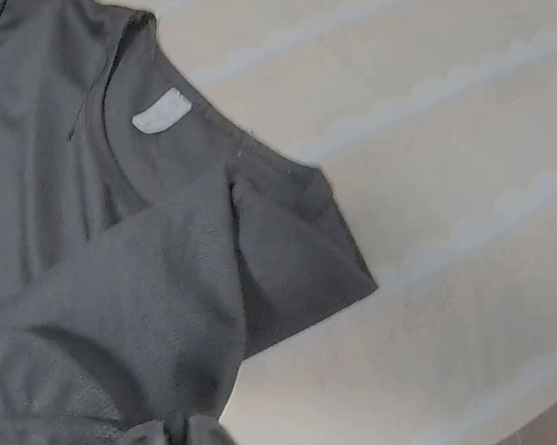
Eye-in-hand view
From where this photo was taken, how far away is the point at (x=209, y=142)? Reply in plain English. The point at (x=209, y=142) is at a depth of 0.195 metres.
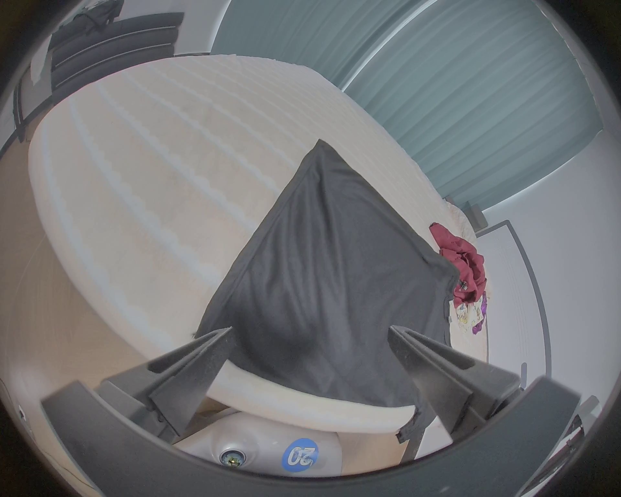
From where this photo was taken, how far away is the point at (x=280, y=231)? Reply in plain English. The point at (x=280, y=231) is at a depth of 0.212 metres.
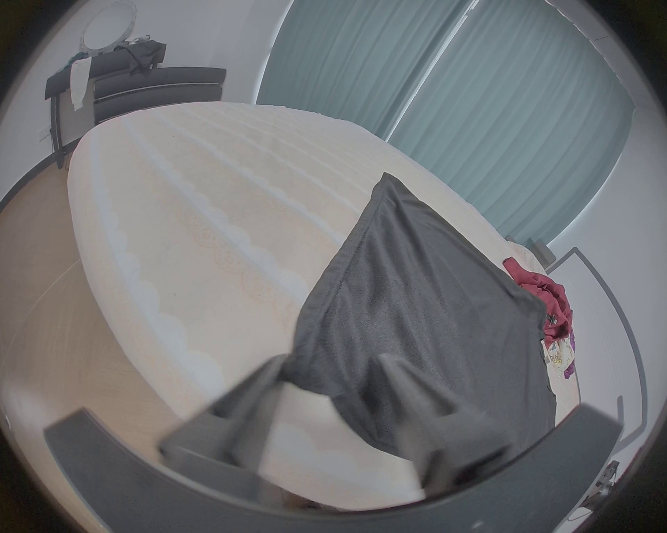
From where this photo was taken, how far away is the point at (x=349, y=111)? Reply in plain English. The point at (x=349, y=111) is at a depth of 1.339 metres.
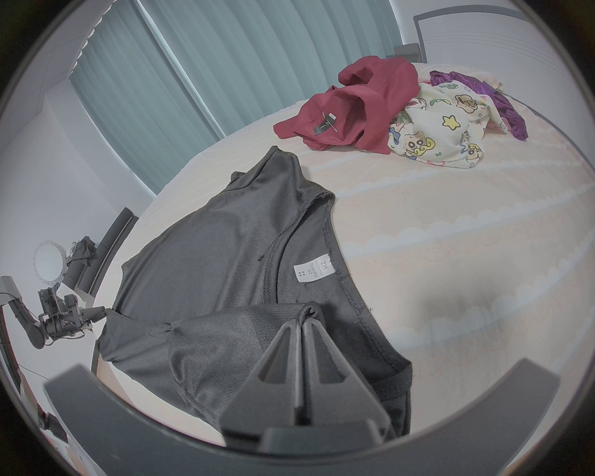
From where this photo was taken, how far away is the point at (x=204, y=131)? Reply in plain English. The point at (x=204, y=131) is at a depth of 1.331 metres.
